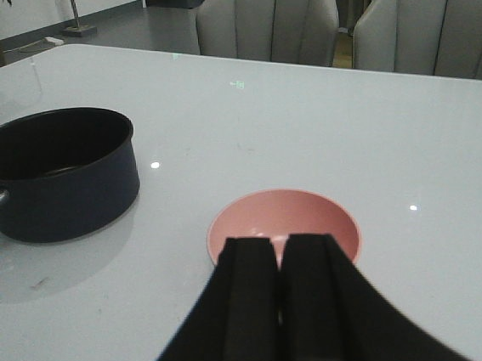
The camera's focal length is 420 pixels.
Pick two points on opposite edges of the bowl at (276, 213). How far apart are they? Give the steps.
Real size: about 13.1 cm
Edges: (210, 226), (357, 226)
Size in pixels = 357 - 210 = 147 px
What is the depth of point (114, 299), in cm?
37.9
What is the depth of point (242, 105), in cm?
75.6
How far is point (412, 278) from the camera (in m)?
0.40
